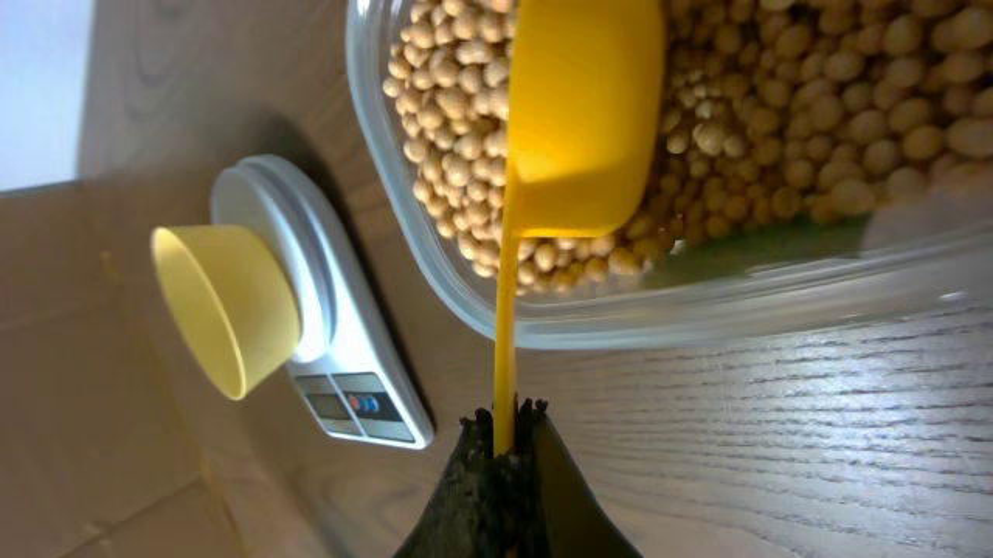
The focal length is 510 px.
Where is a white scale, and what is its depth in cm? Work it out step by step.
Location: (346, 369)
Edges: (245, 160), (389, 445)
Size in the image = sqrt((389 - 245)^2 + (445 - 160)^2) = 319 px
True size: about 21.5 cm
Depth = focal length * true size / size in the image = 510 * 21.5 / 319 = 34.4 cm
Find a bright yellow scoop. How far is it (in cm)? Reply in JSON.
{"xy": [587, 70], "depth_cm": 10.4}
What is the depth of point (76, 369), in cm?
87.2
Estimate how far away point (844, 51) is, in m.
0.099
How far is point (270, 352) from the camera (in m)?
0.306
